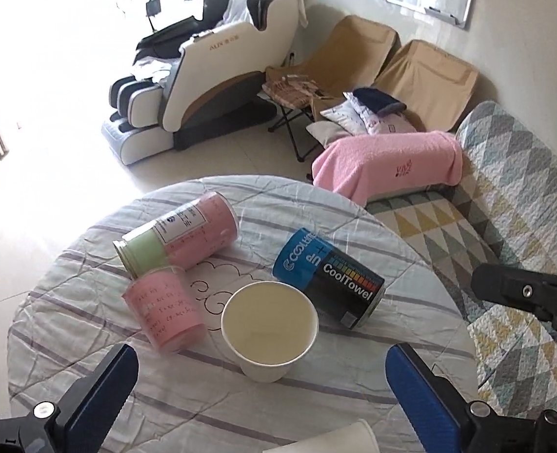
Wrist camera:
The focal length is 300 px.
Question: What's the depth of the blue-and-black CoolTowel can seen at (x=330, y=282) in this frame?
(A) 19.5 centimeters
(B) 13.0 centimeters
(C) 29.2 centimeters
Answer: C

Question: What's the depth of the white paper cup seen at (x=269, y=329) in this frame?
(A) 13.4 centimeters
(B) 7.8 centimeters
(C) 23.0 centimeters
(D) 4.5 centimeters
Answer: C

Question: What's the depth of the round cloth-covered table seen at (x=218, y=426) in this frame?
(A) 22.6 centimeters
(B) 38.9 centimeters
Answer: A

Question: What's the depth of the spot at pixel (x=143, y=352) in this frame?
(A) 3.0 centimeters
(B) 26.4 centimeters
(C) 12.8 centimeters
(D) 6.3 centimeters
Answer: B

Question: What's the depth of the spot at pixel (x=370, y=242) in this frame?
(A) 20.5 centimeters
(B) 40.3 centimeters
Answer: B

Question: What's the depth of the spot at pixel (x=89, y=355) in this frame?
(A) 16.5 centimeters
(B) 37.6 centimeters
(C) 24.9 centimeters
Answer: C

